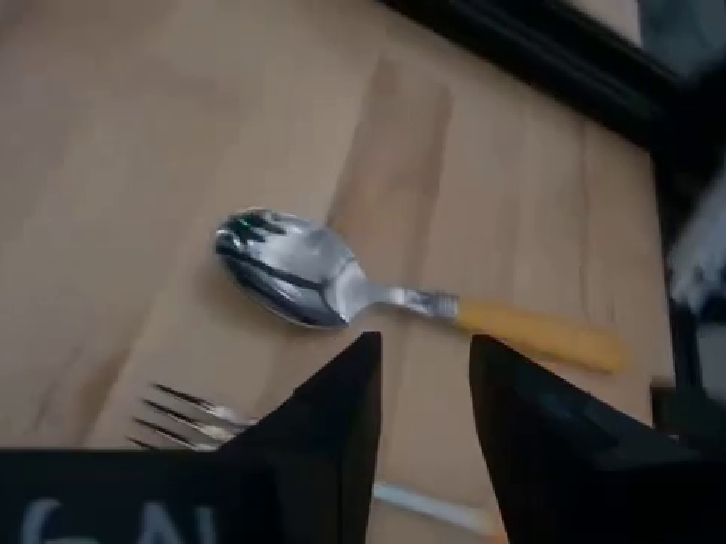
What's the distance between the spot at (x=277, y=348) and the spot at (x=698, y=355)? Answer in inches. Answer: 9.1 in
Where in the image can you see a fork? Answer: (x=182, y=416)
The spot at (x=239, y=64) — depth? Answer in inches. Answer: 8.9 in
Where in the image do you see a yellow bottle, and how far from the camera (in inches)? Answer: This photo doesn't show any yellow bottle.
